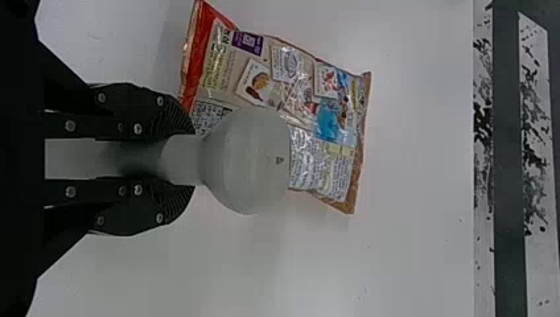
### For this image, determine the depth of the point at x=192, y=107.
roughly 25.4cm

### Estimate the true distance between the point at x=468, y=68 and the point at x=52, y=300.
roughly 64.7cm

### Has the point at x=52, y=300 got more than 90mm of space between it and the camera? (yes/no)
yes

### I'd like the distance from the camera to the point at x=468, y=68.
roughly 50.9cm

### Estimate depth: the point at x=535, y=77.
roughly 212.6cm

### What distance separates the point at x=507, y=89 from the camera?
roughly 194.7cm

